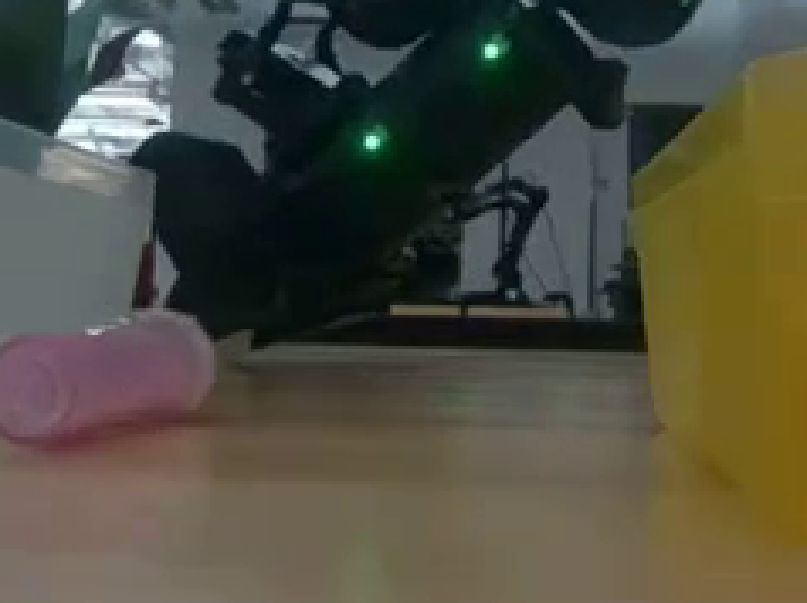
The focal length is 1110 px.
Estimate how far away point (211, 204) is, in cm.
37.7
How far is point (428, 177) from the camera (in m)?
0.42
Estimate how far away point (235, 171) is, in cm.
40.0
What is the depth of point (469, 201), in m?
0.46
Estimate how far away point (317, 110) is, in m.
0.44
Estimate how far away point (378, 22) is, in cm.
44.9
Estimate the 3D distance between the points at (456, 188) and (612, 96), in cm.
7.1
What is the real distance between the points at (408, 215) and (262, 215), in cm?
6.5
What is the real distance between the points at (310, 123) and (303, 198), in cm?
3.0
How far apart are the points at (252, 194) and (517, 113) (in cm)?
10.3
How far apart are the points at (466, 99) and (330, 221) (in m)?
0.07
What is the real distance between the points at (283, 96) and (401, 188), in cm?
6.2
